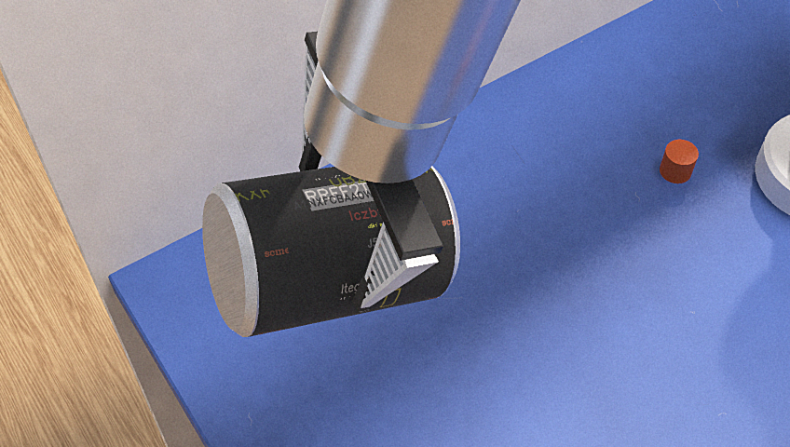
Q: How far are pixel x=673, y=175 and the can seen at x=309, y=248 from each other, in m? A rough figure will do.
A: The distance separating pixel x=673, y=175 and the can seen at x=309, y=248 is roughly 0.51 m.
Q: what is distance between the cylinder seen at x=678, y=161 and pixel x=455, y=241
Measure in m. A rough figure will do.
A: As the crow flies, the cylinder seen at x=678, y=161 to pixel x=455, y=241 is 0.44 m.
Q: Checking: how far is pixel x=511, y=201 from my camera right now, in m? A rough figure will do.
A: From the lens, pixel x=511, y=201 is about 0.92 m away.
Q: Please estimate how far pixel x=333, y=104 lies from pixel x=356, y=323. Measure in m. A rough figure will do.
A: Taking depth into account, pixel x=333, y=104 and pixel x=356, y=323 are 0.45 m apart.
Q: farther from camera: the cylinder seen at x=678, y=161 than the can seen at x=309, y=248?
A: Yes
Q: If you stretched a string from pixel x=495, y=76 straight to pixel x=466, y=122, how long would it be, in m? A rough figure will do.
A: The real-world distance between pixel x=495, y=76 and pixel x=466, y=122 is approximately 0.06 m.
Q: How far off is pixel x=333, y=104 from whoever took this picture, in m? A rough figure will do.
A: The distance from the camera to pixel x=333, y=104 comes out to 0.43 m.
